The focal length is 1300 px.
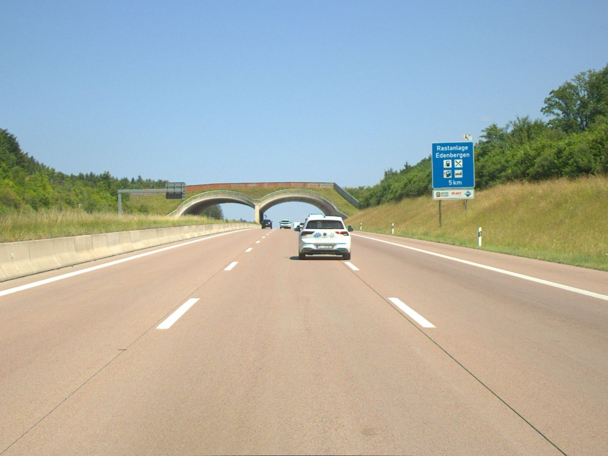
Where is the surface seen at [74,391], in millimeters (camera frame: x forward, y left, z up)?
(10945, 1933, -1365)

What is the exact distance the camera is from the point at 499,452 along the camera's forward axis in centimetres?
830

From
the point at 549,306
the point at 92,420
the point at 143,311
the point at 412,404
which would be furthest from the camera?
the point at 549,306

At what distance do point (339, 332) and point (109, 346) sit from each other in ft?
10.7

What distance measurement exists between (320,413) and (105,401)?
5.72 ft

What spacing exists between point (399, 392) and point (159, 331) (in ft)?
19.8

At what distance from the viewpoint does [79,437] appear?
869cm

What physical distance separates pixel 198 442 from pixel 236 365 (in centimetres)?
425

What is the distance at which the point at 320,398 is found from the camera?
10.6 metres

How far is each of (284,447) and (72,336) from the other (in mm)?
7606

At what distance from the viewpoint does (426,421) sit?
954cm

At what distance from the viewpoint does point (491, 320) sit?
60.6 feet

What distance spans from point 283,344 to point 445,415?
207 inches

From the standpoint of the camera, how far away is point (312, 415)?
32.0 ft

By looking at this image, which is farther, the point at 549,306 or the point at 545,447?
the point at 549,306

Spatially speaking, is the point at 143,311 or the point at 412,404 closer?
the point at 412,404

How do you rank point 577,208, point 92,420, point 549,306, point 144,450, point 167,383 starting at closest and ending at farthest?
point 144,450 < point 92,420 < point 167,383 < point 549,306 < point 577,208

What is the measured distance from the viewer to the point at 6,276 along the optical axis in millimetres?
27701

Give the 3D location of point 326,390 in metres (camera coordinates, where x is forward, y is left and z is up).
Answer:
(11.15, -0.19, -1.38)

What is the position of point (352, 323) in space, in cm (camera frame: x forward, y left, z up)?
(1778, -65, -129)

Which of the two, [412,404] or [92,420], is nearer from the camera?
[92,420]

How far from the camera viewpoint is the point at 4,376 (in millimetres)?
11890

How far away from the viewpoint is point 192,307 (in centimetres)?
2049
